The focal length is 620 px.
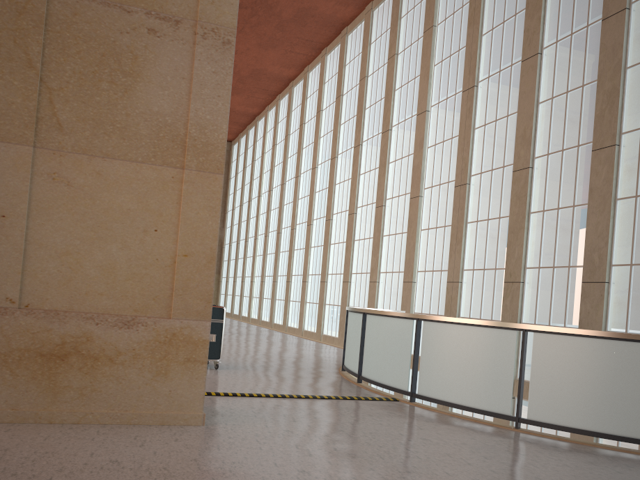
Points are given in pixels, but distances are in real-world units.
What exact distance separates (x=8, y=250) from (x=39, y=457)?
2796 millimetres

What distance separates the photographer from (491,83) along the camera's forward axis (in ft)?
71.7

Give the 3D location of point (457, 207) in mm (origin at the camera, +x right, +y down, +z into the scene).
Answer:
(4961, -1168, 22588)

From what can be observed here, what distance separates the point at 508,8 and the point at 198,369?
18036 millimetres

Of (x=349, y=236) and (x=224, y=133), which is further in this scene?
(x=349, y=236)

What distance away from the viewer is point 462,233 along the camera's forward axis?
72.4 feet

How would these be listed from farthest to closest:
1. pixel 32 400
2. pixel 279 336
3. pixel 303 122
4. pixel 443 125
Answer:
1. pixel 303 122
2. pixel 279 336
3. pixel 443 125
4. pixel 32 400

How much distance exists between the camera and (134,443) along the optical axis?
23.3ft

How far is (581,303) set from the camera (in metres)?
16.3

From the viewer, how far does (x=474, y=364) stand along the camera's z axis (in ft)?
35.7

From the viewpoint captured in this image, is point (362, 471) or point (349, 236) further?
point (349, 236)

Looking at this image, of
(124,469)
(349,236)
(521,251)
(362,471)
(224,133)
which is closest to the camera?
(124,469)

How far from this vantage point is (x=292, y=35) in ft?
123

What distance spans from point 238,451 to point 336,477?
137 cm

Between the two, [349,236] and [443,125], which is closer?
[443,125]

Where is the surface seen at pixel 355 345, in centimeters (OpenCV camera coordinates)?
(87, 257, 1494)

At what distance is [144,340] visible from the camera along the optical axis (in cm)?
820

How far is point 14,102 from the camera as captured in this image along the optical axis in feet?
25.8

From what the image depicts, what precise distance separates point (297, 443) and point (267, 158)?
142 ft

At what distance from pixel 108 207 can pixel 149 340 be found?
186 centimetres

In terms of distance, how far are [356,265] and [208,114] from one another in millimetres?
22538

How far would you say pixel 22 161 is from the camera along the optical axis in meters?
7.84

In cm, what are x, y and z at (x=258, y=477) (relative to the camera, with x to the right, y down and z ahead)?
(-63, 244, 617)
